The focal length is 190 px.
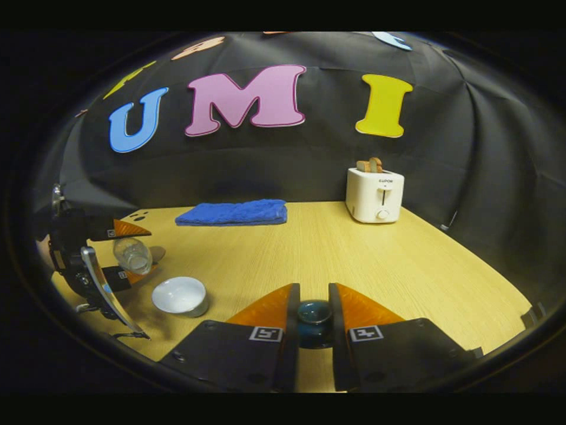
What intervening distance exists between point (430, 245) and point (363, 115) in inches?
20.04

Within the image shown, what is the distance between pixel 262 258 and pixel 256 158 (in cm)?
39.7

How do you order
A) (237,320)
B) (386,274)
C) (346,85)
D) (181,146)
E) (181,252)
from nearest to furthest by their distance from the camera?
(237,320) → (386,274) → (181,252) → (346,85) → (181,146)

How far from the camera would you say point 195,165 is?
0.621m

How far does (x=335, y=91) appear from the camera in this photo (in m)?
0.478

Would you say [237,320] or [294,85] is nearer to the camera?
[237,320]

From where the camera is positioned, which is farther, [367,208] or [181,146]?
[181,146]

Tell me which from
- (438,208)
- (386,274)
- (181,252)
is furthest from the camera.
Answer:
(438,208)

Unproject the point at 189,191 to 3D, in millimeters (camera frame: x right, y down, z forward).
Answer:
(-373, -94, 680)

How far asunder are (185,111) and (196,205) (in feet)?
1.366

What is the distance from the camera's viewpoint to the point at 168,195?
0.685 metres

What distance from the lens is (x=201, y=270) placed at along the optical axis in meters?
0.340

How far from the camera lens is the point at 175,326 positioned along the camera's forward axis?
0.191 metres

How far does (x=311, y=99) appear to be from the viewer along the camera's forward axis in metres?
0.501

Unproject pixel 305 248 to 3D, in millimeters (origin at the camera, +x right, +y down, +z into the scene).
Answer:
(50, 92, 413)

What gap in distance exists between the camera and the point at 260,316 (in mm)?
90

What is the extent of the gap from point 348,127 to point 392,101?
21.3 cm

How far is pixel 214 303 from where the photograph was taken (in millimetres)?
252

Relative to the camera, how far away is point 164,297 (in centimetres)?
21.0

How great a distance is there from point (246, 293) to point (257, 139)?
1.698 ft

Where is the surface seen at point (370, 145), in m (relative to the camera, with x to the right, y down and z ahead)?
(0.302, -0.276, 0.581)

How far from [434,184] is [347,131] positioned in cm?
48.1

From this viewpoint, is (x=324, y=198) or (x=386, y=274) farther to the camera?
(x=324, y=198)
